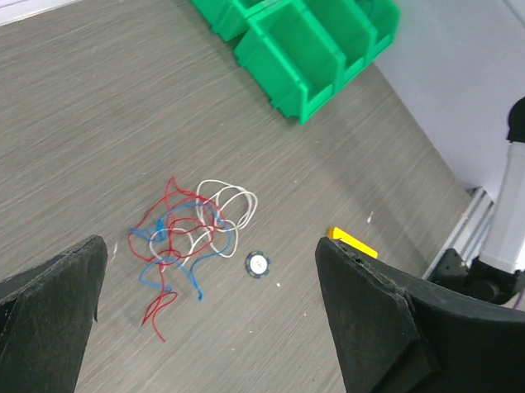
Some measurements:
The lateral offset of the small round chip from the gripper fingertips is 5.2 centimetres to the right.
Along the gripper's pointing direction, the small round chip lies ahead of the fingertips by 18.7 centimetres.
